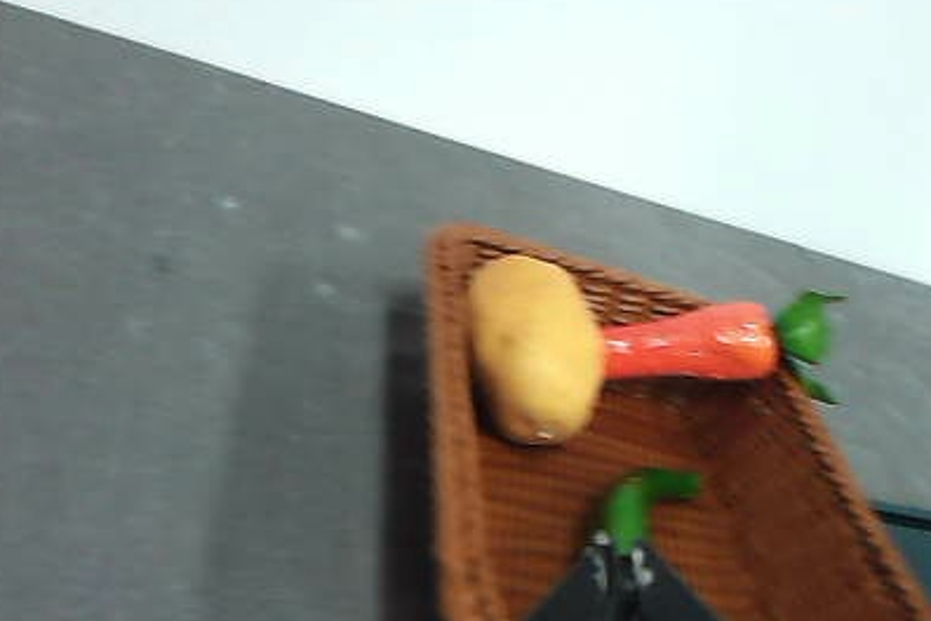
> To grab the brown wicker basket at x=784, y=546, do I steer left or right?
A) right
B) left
A
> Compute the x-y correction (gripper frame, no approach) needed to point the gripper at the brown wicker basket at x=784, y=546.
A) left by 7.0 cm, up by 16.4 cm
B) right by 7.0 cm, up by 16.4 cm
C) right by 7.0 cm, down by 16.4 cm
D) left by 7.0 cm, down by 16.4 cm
C
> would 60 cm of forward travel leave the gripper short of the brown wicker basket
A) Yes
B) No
B
